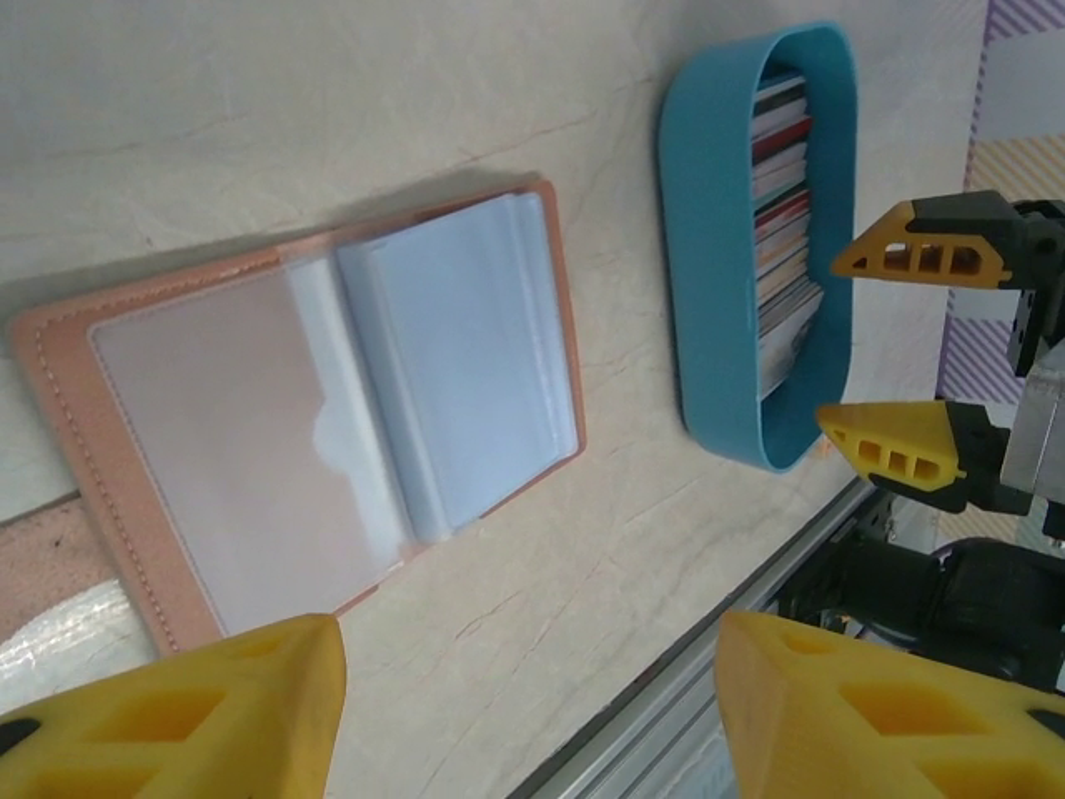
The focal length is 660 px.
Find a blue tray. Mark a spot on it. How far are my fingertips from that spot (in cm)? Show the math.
Where the fingertips would meet: at (528, 649), depth ≈ 9.3 cm
Blue tray: at (704, 125), depth ≈ 23.8 cm
Ahead = object depth − fingertip depth = 23.8 − 9.3 = 14.5 cm
Right of the fingertips ≈ 6.6 cm
Down from the fingertips ≈ -13.6 cm
Distance = √(ahead² + right² + down²) = √(14.5² + 6.6² + (-13.6)²) = 20.9 cm
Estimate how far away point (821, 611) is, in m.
0.49
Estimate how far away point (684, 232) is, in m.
0.26
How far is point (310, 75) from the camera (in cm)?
16.3
